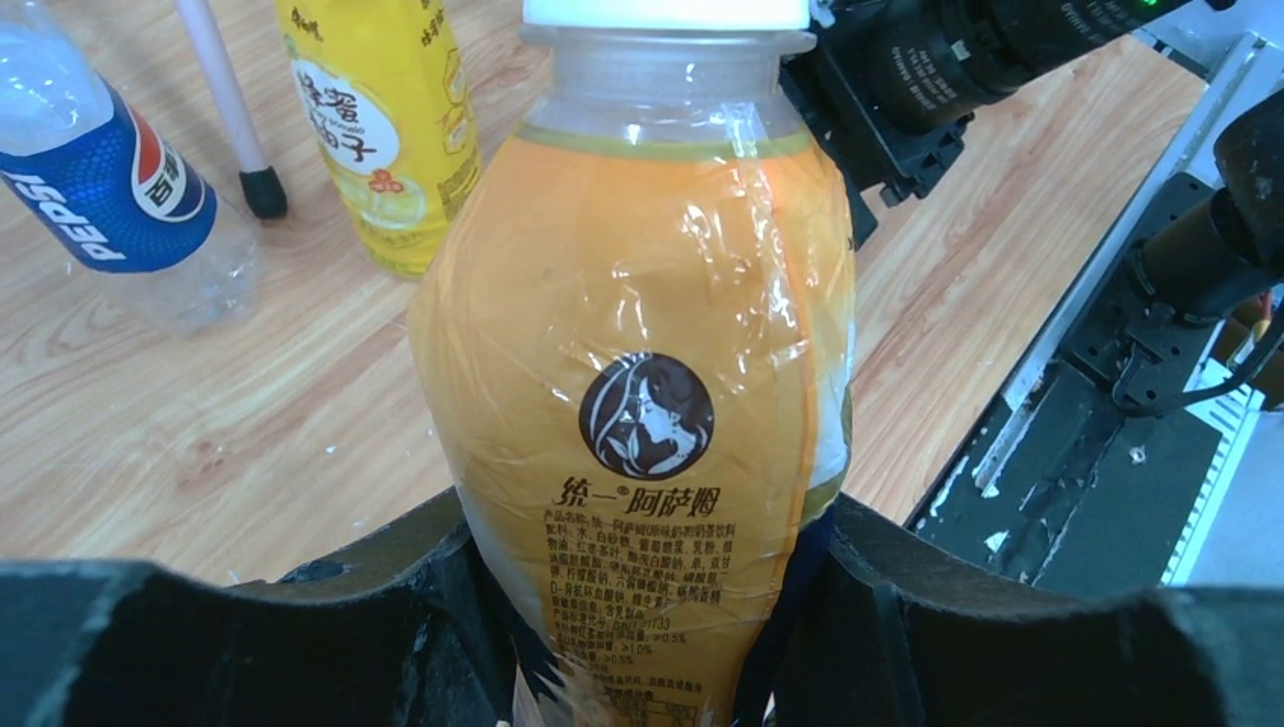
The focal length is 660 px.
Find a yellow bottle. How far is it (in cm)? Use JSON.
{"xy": [376, 71], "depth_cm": 24.0}
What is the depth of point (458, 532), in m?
0.089
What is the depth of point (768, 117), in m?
0.076
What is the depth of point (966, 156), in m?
0.451
